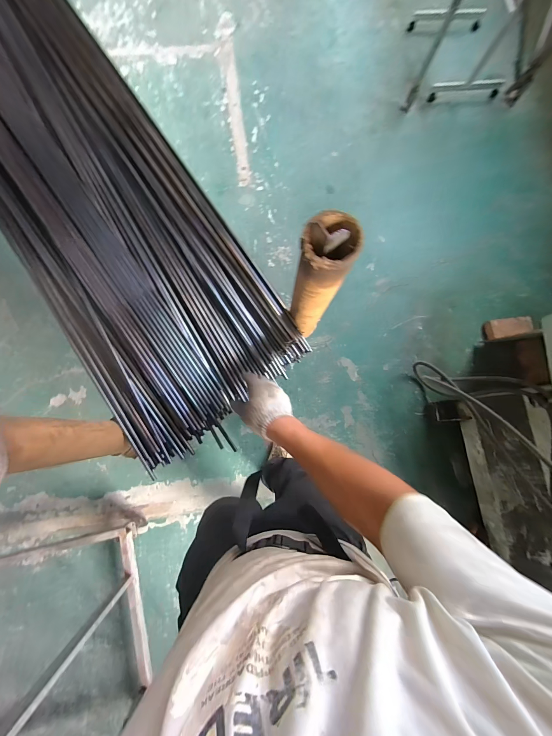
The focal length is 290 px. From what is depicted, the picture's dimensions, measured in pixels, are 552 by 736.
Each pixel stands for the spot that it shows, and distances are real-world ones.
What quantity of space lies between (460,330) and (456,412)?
0.481 m

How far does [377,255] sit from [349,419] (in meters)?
0.905

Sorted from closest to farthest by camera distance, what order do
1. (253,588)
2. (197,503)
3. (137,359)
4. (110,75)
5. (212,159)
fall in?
(253,588) < (137,359) < (110,75) < (197,503) < (212,159)

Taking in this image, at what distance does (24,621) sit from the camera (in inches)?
46.82

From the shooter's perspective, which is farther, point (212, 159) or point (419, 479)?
point (212, 159)

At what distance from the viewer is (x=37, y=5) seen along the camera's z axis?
2.881ft

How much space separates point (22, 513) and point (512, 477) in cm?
214.1

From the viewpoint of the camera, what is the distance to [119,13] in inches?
69.04

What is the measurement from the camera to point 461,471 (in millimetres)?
1408

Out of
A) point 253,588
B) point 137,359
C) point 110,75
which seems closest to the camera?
point 253,588

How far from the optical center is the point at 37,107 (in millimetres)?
828

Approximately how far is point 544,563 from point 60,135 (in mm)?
2201

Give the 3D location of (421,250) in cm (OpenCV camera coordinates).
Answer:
(82.6, -67.0, 162.5)

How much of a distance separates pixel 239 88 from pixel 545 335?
208.4cm

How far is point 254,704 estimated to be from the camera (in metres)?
0.193

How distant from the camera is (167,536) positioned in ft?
4.321

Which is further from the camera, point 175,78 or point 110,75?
point 175,78

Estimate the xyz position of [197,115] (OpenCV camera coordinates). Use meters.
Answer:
(-0.458, -1.480, 1.676)

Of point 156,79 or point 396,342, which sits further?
point 156,79

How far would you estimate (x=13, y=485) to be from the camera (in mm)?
1286

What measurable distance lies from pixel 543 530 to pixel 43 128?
2180mm

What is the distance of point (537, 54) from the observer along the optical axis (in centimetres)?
166.1

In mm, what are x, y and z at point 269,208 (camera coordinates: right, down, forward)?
(-36, -887, 1591)
